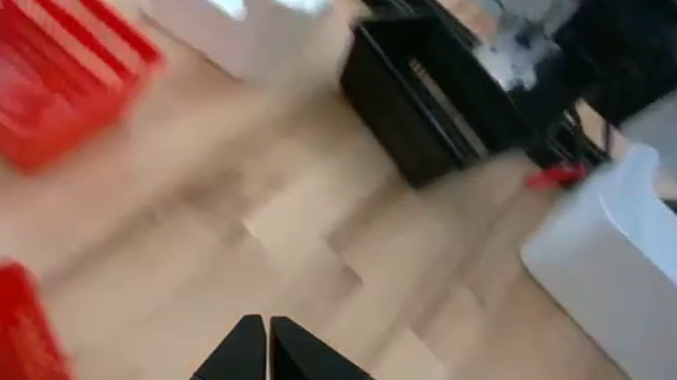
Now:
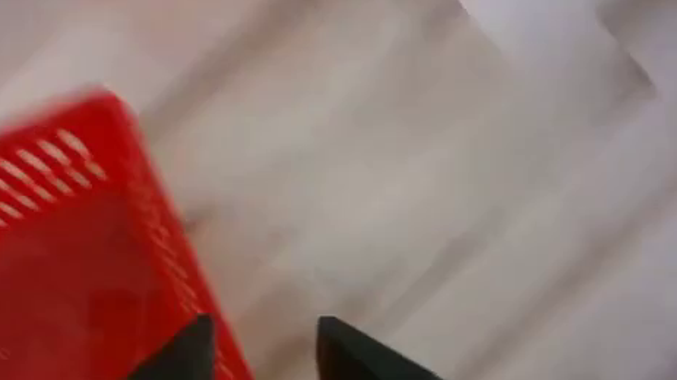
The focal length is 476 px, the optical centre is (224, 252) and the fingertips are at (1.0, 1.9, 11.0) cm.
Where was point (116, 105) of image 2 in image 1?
[21, 270]
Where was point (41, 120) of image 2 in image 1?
out of view
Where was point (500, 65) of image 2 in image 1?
[272, 266]
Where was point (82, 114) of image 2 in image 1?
out of view
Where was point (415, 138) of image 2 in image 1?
[221, 309]
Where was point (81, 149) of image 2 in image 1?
out of view
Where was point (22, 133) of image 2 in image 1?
out of view
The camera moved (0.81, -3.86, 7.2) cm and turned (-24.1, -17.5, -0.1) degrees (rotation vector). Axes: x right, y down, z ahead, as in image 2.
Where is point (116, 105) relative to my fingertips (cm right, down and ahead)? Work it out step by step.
In image 1: (21, 270)
Lens distortion: small
Corrected for the turn = (21, 270) rotated by (24.1, 17.5, 0.1) degrees = (171, 66)
Parallax in x = 171 − 116 = 55 px
Pixels from centre = 171 − 224 = -53 px
Depth = (focal length × move right − pixels from centre × move ahead) ÷ parallax = (476 × 0.81 − (-53) × 7.2) ÷ 55 = (385.56 − (-381.6)) ÷ 55 = 767.16 ÷ 55 = 13.9 cm
Right of the camera = (x − centre x) × depth ÷ focal length = (116 − 224) × 13.9 ÷ 476 = -3.2 cm
Down from the camera = (y − centre y) × depth ÷ focal length = (105 − 252) × 13.9 ÷ 476 = -4.3 cm
Offset = (right, down, depth) − fingertips = (-3.2, -4.3, 13.9) − (1.0, 1.9, 11.0) = (-4.2, -6.2, 2.9) cm
Between the fingers? no
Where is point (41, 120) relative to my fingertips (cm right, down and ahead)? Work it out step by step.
In image 1: out of view, so can't triangulate
Estimated depth ≈ 13.8 cm
Right of the camera = (x − centre x) × depth ÷ focal length = (41 − 224) × 13.8 ÷ 476 = -5.3 cm
Down from the camera = (y − centre y) × depth ÷ focal length = (120 − 252) × 13.8 ÷ 476 = -3.8 cm
Offset = (right, down, depth) − fingertips = (-5.3, -3.8, 13.8) − (1.0, 1.9, 11.0) = (-6.3, -5.7, 2.8) cm
Between the fingers? no
